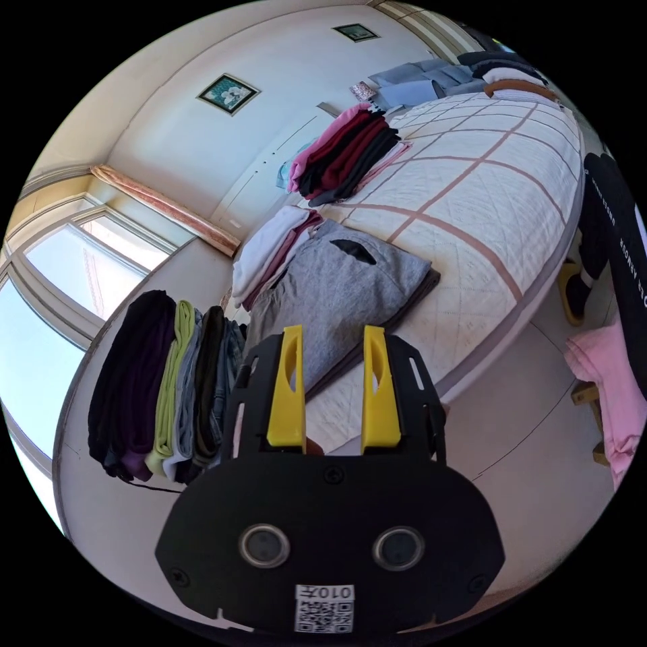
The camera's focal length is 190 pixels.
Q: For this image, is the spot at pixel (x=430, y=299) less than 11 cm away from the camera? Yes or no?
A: no
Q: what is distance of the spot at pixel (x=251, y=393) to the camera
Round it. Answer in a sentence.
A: The camera sees the spot at pixel (x=251, y=393) at a depth of 8 cm.
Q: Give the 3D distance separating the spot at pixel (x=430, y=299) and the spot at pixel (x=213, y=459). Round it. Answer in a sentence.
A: Going straight from the spot at pixel (x=430, y=299) to the spot at pixel (x=213, y=459) covers 43 cm.
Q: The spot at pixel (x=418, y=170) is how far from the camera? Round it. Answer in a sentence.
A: Measured from the camera, the spot at pixel (x=418, y=170) is 31 cm away.
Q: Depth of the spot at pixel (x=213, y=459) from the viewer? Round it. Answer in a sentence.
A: From the lens, the spot at pixel (x=213, y=459) is about 25 cm away.
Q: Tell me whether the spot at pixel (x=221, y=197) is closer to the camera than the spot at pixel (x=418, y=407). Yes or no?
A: no
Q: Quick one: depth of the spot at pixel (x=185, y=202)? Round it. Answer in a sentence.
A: In this image, the depth of the spot at pixel (x=185, y=202) is roughly 163 cm.
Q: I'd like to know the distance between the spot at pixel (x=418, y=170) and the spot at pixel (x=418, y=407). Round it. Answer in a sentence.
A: A string stretched from the spot at pixel (x=418, y=170) to the spot at pixel (x=418, y=407) would measure 50 cm.
